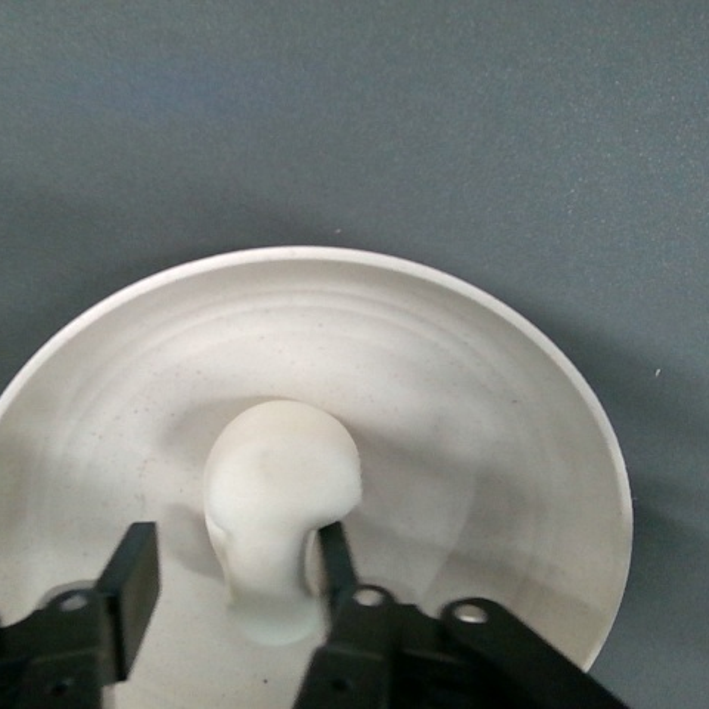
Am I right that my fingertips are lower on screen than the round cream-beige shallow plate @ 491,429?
yes
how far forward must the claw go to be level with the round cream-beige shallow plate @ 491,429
12 millimeters
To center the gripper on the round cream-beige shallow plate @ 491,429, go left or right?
right
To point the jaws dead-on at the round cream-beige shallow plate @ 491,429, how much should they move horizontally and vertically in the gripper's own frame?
76 millimeters right and 41 millimeters up
